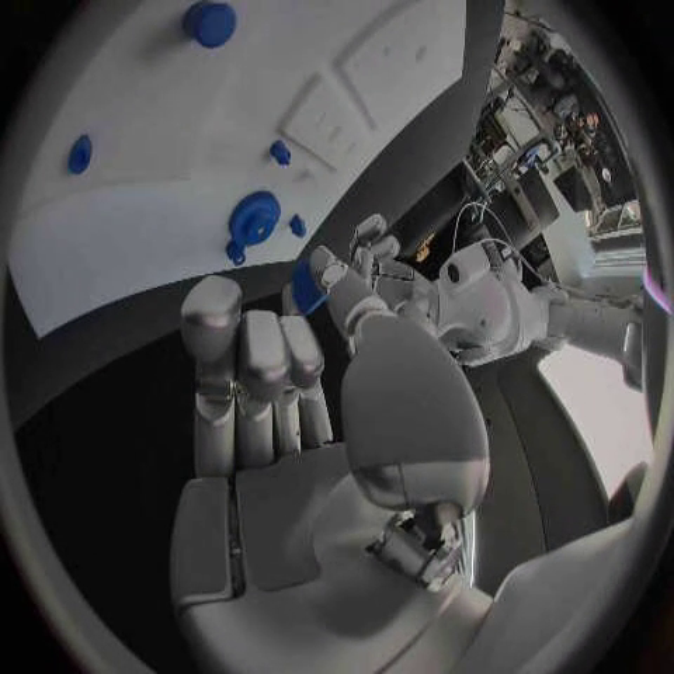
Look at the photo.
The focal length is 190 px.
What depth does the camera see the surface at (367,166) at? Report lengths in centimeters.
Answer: 23.7 cm.
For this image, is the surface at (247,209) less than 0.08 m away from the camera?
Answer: Nope.
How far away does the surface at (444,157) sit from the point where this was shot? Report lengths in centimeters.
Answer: 34.4 cm.
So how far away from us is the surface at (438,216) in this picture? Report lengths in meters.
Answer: 1.055 m.
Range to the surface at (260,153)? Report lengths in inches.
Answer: 4.9 in.
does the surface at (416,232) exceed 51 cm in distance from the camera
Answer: Yep.
